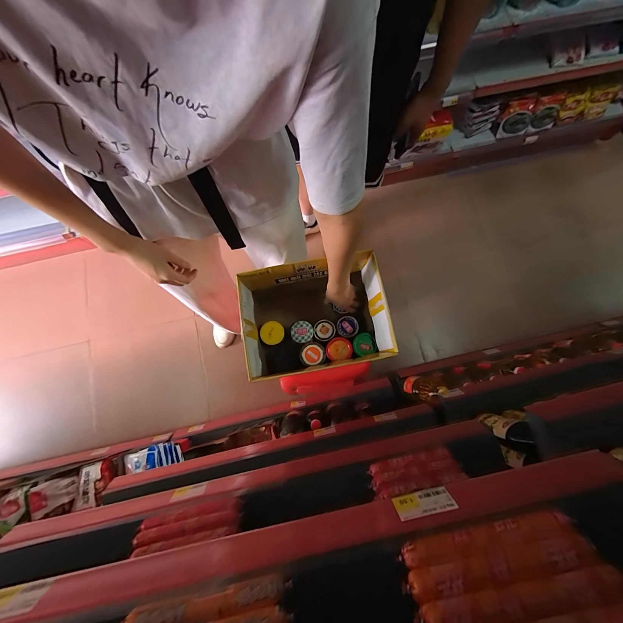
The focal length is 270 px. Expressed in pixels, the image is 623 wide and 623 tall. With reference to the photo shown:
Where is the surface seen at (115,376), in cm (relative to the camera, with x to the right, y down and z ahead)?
(-87.0, 29.0, 121.3)

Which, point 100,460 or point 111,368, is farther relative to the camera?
point 111,368

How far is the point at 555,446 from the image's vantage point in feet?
1.280

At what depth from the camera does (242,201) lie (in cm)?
48.4

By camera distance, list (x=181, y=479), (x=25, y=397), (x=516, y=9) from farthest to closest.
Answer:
1. (x=25, y=397)
2. (x=516, y=9)
3. (x=181, y=479)

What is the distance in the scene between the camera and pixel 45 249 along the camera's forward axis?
1253mm

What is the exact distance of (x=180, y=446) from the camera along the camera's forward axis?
927 millimetres

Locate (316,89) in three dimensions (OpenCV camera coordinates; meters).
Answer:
(0.005, -0.183, 0.225)

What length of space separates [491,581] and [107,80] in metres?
0.507

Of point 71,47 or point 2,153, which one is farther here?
point 2,153

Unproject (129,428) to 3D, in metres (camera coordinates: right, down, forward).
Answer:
(-0.753, 0.485, 1.126)

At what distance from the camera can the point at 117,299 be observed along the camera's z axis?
1313 millimetres

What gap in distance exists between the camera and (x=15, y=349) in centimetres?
151.9

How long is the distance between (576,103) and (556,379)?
4.154ft

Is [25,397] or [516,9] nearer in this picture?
[516,9]

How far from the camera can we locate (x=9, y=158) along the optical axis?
1.163ft

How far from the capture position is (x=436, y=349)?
1253 mm

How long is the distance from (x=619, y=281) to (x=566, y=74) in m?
0.957

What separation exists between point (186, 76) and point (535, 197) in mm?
1878

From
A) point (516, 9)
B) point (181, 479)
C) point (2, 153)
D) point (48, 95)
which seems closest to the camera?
point (48, 95)

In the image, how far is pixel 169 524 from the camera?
440mm

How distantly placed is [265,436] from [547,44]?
1.782 metres

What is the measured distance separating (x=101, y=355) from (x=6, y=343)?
804mm
